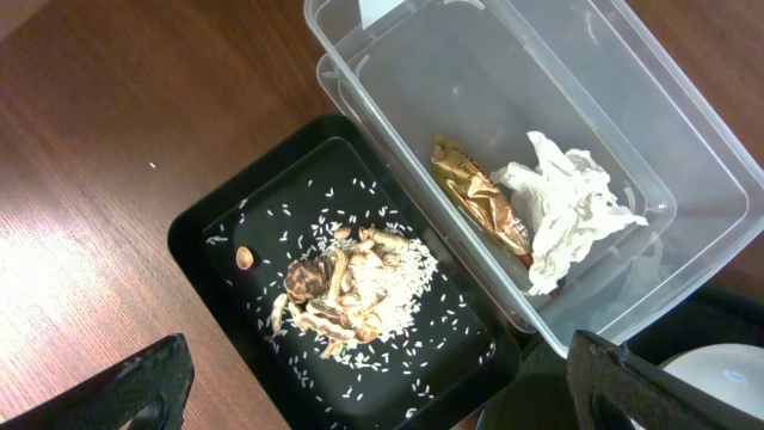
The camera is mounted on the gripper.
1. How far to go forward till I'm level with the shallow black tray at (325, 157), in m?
0.279 metres
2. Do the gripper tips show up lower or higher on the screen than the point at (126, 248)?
Lower
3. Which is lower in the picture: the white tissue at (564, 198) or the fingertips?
The fingertips
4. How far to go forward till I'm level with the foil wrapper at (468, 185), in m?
0.241 metres
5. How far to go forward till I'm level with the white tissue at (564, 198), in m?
0.218 metres
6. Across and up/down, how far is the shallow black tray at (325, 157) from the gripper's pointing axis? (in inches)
Left 2.1 inches and down 1.5 inches
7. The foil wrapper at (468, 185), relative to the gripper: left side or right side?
Right
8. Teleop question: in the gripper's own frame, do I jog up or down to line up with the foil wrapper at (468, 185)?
Down
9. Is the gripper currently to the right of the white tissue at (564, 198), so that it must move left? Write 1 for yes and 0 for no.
0
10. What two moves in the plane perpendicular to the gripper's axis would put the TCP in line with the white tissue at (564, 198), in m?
Right 0.147 metres and down 0.053 metres
